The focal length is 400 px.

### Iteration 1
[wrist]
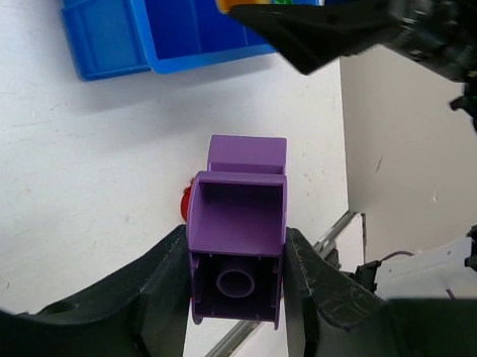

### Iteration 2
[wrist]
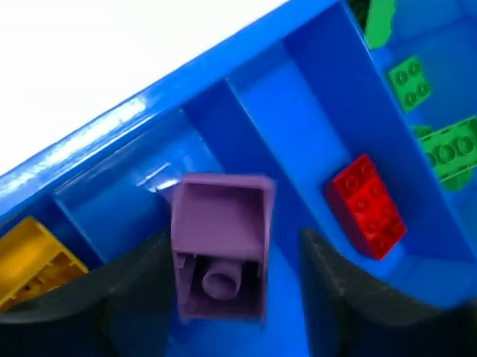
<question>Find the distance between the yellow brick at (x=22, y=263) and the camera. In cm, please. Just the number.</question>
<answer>15.4</answer>
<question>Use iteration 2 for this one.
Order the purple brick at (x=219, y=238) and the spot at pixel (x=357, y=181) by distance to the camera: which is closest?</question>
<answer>purple brick at (x=219, y=238)</answer>
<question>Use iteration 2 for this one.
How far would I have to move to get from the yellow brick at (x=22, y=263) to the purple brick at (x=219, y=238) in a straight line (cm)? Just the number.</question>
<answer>8.2</answer>
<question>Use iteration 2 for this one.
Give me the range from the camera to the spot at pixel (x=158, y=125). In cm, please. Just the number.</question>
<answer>21.5</answer>
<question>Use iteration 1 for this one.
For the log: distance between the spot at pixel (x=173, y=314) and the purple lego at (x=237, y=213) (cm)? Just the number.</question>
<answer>4.4</answer>
